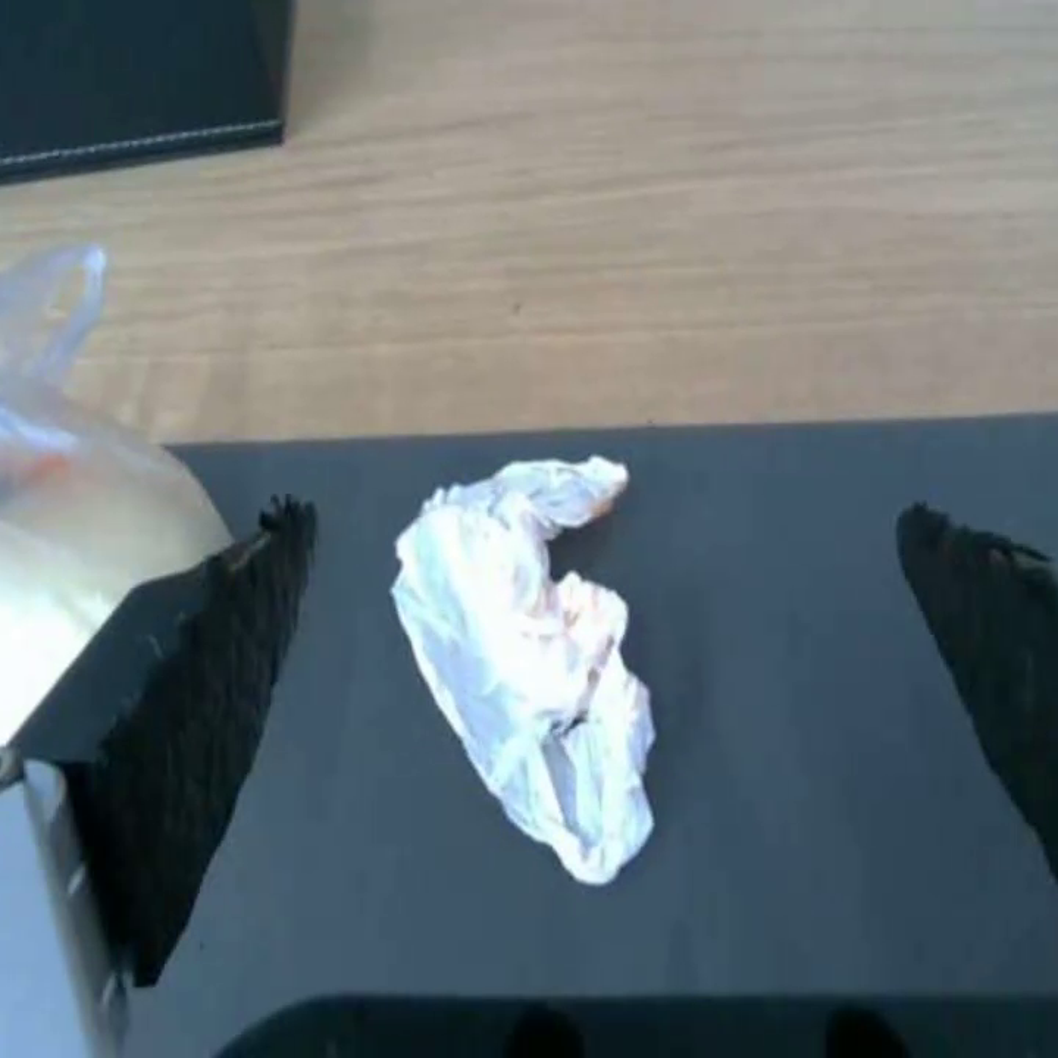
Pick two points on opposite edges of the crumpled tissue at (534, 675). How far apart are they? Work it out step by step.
True size ≈ 5.5 cm
Edge pixels: (427, 687), (626, 666)
Size in pixels = sqrt((626 - 427)^2 + (687 - 666)^2) = 200 px
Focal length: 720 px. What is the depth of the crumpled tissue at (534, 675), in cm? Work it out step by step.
Depth = focal length * true size / size in pixels = 720 * 5.5 / 200 = 19.8 cm
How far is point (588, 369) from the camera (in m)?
0.271
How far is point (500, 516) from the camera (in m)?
0.217
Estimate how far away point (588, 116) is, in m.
0.345
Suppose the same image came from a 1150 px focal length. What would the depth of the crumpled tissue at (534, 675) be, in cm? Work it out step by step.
Depth = focal length * true size / size in pixels = 1150 * 5.5 / 200 = 31.6 cm
